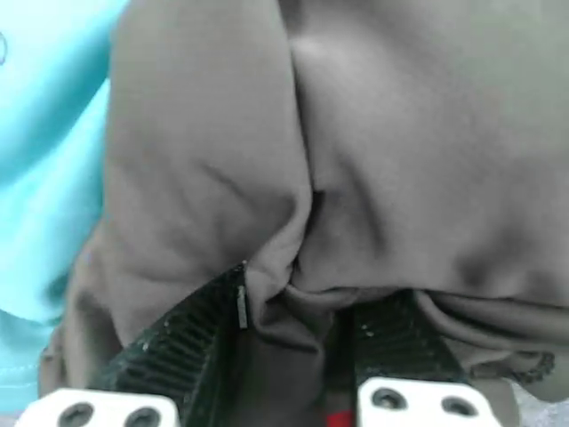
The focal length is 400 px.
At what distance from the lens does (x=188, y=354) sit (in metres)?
0.089

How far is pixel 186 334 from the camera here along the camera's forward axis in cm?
9.5

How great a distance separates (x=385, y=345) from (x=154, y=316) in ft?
0.207

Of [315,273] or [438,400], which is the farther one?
[315,273]

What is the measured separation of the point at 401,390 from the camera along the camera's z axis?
74 mm

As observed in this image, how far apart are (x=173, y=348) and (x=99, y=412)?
0.072 feet

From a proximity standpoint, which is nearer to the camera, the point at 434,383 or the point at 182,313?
the point at 434,383

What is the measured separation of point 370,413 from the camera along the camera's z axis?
70 mm

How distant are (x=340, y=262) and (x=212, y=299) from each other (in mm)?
35

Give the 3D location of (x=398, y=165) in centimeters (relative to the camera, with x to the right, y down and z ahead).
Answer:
(2.6, -0.9, 8.7)

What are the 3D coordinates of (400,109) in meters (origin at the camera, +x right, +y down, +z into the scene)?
(0.026, -0.021, 0.086)

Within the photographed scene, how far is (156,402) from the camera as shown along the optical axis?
2.86 inches

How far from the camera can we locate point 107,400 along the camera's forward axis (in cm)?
7.3

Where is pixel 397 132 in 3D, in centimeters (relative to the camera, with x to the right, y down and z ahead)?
(2.6, -1.6, 8.6)

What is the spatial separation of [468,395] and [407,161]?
46mm

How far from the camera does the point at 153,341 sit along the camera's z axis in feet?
0.301

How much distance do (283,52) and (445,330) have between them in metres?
0.075

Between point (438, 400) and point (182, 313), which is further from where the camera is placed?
point (182, 313)

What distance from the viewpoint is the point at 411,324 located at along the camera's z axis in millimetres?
95

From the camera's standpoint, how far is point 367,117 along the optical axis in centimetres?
8.6

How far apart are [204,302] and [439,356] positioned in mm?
57
